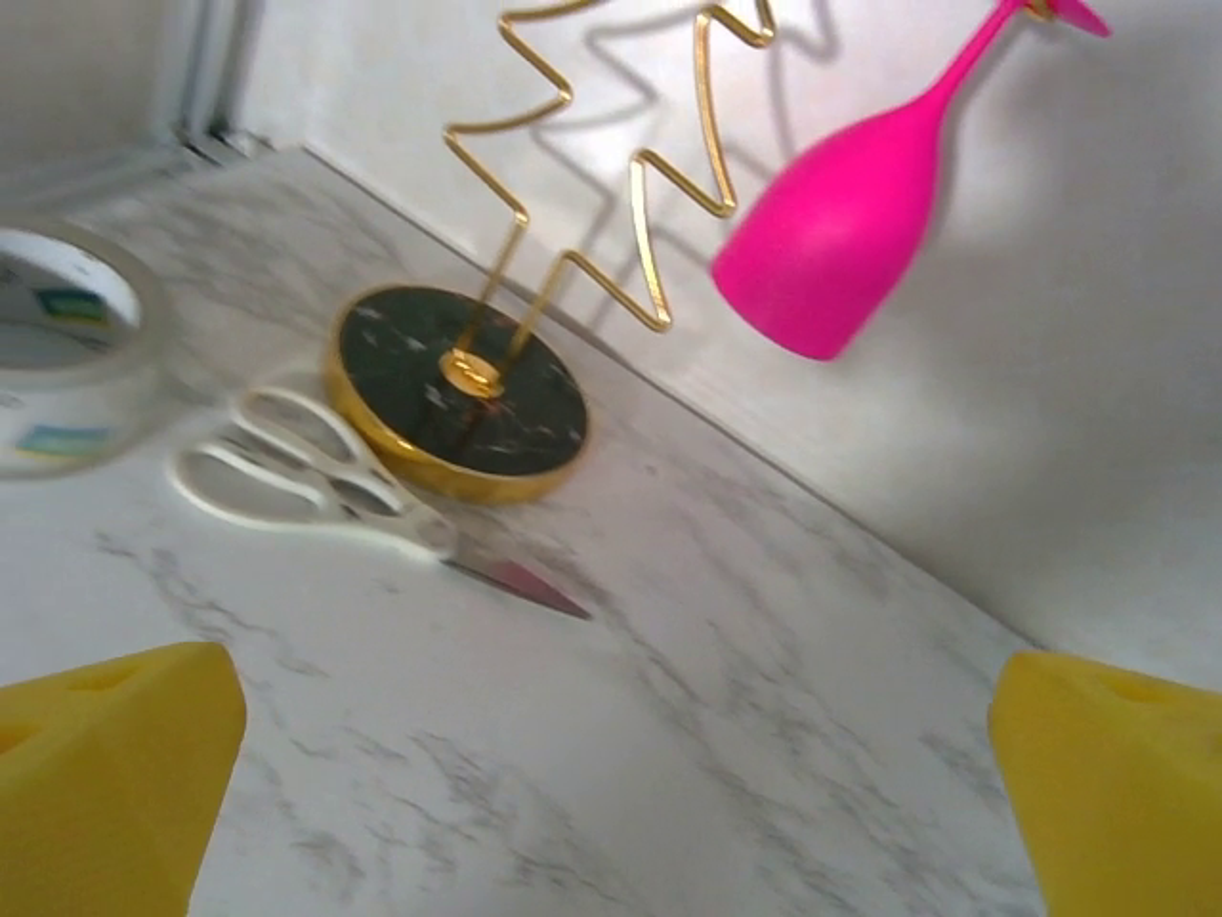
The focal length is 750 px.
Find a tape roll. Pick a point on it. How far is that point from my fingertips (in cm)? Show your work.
Where the fingertips would meet: pixel (616, 688), depth ~ 9.5 cm
Tape roll: pixel (58, 335), depth ~ 32.3 cm
Ahead = object depth - fingertip depth = 32.3 - 9.5 = 22.8 cm
Right of the fingertips ~ -24.1 cm
Down from the fingertips ~ -8.2 cm
Straight-line distance = sqrt(ahead**2 + right**2 + down**2) = sqrt(22.8**2 + (-24.1)**2 + (-8.2)**2) = 34.2 cm
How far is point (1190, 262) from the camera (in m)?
0.428
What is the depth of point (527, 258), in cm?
53.7
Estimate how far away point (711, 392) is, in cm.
55.7
